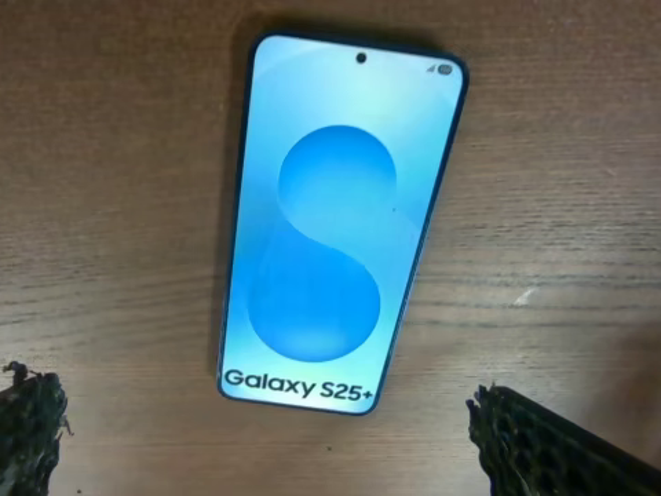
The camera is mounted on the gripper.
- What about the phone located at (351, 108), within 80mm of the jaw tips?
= no
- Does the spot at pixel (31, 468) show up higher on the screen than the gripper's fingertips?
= no
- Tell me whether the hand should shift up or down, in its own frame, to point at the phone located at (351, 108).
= up
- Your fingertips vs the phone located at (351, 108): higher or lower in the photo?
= lower
